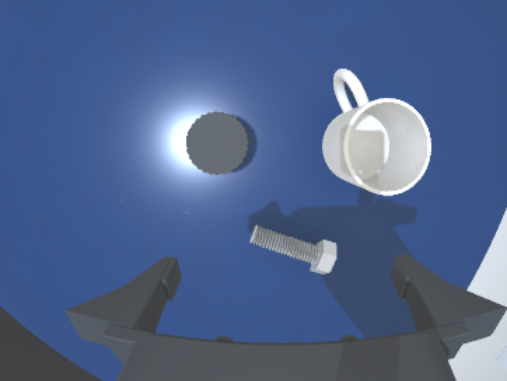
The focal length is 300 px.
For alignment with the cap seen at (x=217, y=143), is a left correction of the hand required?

yes

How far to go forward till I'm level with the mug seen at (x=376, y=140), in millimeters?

The mug seen at (x=376, y=140): 195 millimeters.

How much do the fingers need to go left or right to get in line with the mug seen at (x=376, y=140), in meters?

Roughly 0.095 meters right for the mug seen at (x=376, y=140).

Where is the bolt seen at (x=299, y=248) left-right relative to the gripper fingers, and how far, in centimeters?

Close to 1.5 centimeters right.

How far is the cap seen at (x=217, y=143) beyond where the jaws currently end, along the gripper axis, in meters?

Approx. 0.160 meters.

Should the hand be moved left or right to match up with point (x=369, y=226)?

It's right for point (x=369, y=226).

